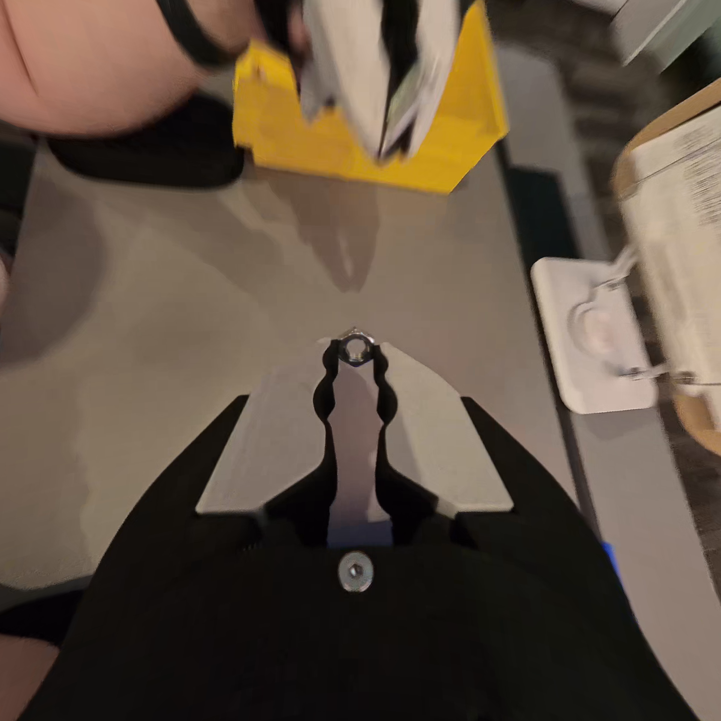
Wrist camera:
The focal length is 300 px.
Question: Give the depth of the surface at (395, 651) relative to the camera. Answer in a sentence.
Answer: From where the picture was taken, the surface at (395, 651) is about 0.042 meters away.

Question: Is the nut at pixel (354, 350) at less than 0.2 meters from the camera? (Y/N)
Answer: Y

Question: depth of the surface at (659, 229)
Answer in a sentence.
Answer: The z-distance from the camera to the surface at (659, 229) is 0.290 meters.

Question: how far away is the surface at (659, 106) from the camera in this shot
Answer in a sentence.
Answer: The camera is separated from the surface at (659, 106) by 2.184 meters.

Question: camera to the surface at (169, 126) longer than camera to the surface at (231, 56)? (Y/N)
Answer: Y

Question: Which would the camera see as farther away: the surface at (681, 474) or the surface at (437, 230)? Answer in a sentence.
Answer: From the camera's viewpoint, the farther of the surface at (681, 474) and the surface at (437, 230) is the surface at (681, 474).

